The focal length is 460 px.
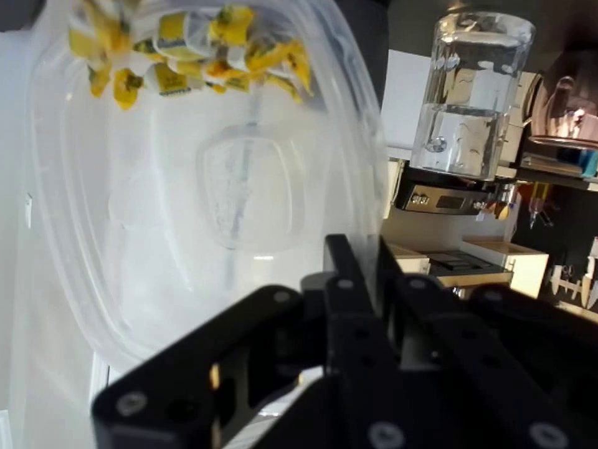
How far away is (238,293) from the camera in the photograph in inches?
9.85

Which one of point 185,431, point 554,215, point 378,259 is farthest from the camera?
point 554,215

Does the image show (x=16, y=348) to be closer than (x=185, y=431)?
No

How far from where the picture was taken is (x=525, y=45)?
0.45m

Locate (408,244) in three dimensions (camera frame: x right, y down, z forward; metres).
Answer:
(0.661, 0.123, 2.810)

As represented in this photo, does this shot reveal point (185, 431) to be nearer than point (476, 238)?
Yes

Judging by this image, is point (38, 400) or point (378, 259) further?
point (38, 400)

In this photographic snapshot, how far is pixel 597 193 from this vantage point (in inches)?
97.73

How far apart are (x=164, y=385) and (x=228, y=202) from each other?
0.523ft

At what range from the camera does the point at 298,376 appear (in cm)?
12.6

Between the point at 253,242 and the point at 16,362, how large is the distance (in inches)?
106.81

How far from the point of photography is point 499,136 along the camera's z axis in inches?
19.16

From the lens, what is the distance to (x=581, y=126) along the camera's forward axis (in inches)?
19.10

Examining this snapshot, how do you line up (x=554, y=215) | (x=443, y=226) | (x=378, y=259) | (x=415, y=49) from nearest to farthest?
(x=378, y=259), (x=415, y=49), (x=554, y=215), (x=443, y=226)

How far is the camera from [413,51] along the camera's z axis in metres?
0.61

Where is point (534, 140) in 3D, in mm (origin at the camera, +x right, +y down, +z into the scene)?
(266, -95, 532)

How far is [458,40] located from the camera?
1.484 feet

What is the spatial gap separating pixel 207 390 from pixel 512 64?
47.0 centimetres

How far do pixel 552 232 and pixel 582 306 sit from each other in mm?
449

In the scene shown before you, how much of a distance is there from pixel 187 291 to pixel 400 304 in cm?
15.3

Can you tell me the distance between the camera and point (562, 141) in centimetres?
49.6

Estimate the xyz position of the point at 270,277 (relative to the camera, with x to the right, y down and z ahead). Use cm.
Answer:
(-1.6, 2.9, 24.8)

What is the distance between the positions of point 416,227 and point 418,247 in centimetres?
15.2
